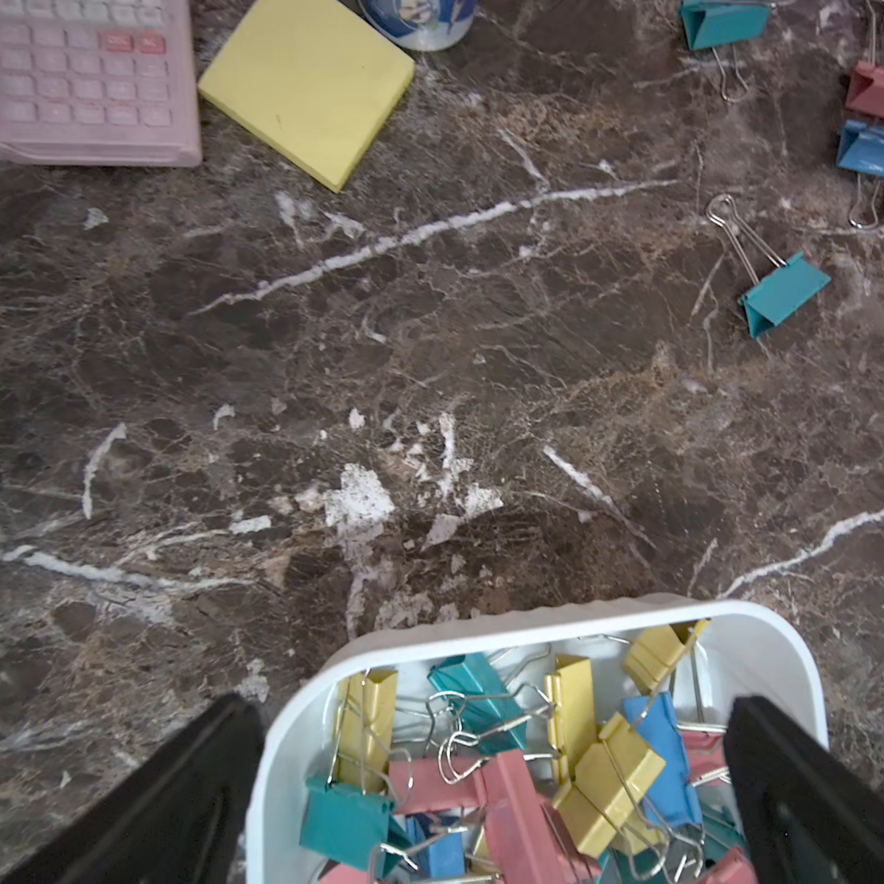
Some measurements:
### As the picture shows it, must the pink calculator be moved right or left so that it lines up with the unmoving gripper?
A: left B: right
B

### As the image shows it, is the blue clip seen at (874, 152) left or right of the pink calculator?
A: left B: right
B

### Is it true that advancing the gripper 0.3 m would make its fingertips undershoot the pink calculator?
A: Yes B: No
B

